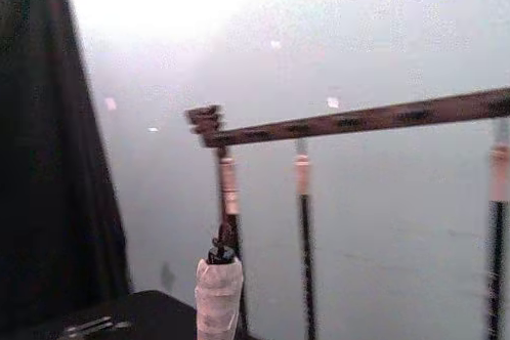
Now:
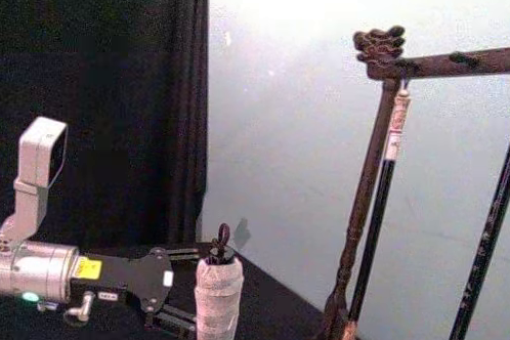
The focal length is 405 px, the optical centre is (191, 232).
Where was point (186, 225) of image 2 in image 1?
[117, 278]
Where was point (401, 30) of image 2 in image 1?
[216, 107]
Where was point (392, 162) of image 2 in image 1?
[235, 215]
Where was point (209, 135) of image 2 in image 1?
[117, 191]
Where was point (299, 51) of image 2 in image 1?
[170, 108]
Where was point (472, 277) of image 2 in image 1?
[306, 300]
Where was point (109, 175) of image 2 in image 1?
[28, 251]
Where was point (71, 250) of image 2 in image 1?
out of view
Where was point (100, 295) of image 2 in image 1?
out of view
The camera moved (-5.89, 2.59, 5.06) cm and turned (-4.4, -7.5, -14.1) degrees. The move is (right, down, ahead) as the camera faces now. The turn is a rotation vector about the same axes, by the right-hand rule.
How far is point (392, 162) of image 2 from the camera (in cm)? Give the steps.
Match in image 1: (235, 215)
Lens distortion: small
Without the rotation = (235, 215) rotated by (4.4, 7.5, 14.1) degrees = (296, 201)
Disparity in x = 296 - 392 = -96 px
Pixels from centre = 296 - 191 = 105 px
Depth = (focal length · move right - pixels from centre · move ahead) / disparity = (405 · (-5.89) - 105 · 5.06) / (-96) = (-2385.45 - 531.3) / (-96) = -2916.75 / (-96) = 30.4 cm
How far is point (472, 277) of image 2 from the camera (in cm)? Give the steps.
Match in image 1: (306, 300)
Lens distortion: small
Without the rotation = (306, 300) rotated by (4.4, 7.5, 14.1) degrees = (346, 304)
Disparity in x = 346 - 472 = -126 px
Pixels from centre = 346 - 191 = 155 px
Depth = (focal length · move right - pixels from centre · move ahead) / disparity = (405 · (-5.89) - 155 · 5.06) / (-126) = (-2385.45 - 784.3) / (-126) = -3169.75 / (-126) = 25.2 cm
